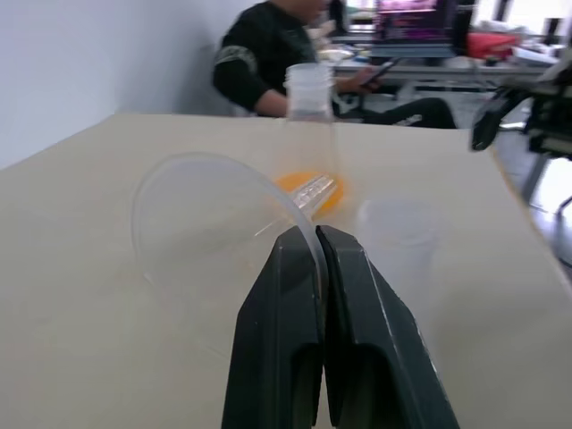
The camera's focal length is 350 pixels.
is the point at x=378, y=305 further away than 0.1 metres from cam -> No
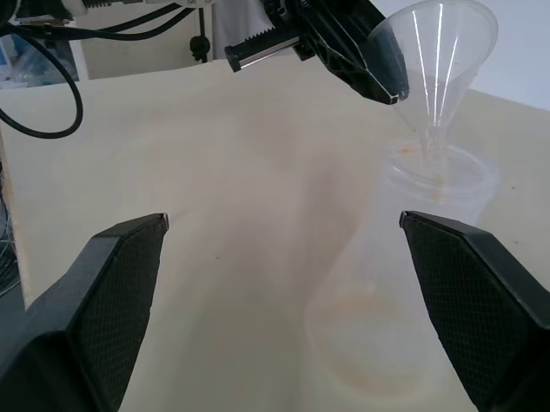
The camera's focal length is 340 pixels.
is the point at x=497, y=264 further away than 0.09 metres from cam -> No
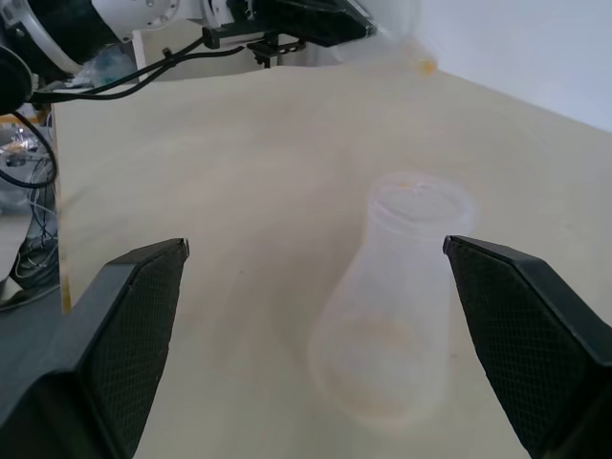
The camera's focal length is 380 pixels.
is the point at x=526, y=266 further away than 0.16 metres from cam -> No
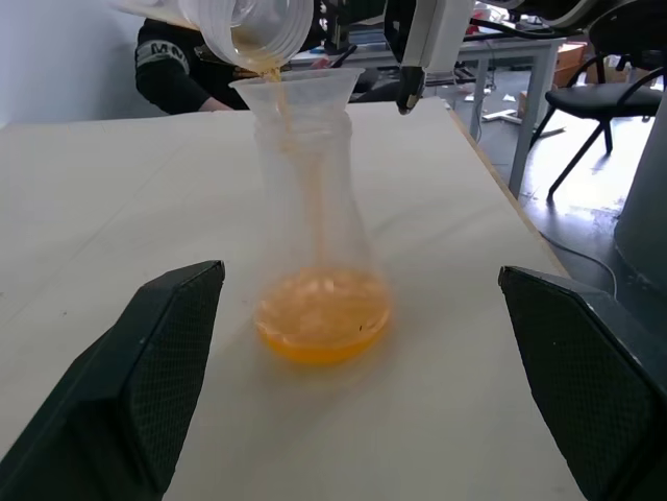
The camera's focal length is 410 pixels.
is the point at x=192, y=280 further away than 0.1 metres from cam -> No
